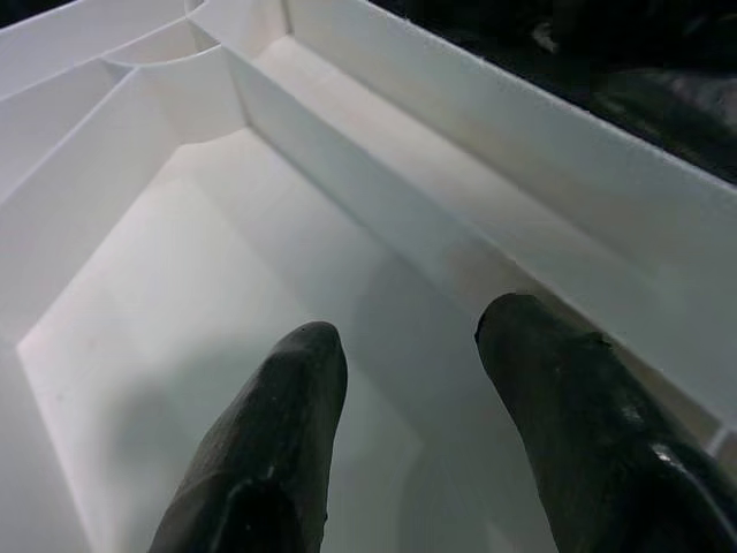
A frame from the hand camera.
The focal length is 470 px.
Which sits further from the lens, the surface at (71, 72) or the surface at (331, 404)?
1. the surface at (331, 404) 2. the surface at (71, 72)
2.
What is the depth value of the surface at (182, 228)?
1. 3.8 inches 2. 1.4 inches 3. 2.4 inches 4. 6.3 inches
4.
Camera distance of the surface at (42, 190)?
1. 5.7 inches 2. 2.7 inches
1.
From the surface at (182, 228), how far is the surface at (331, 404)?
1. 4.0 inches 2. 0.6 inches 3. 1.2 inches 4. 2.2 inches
1.
